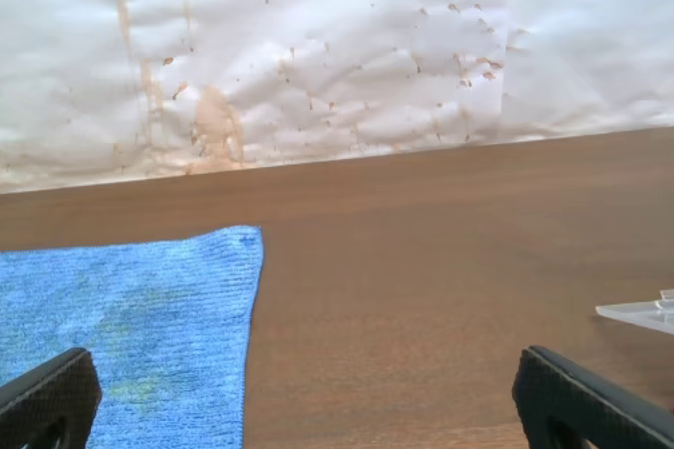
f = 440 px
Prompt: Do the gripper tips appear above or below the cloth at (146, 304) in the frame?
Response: below

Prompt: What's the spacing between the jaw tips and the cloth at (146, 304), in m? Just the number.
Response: 0.313

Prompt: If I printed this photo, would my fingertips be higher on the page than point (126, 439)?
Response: yes

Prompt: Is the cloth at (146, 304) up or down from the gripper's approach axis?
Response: down

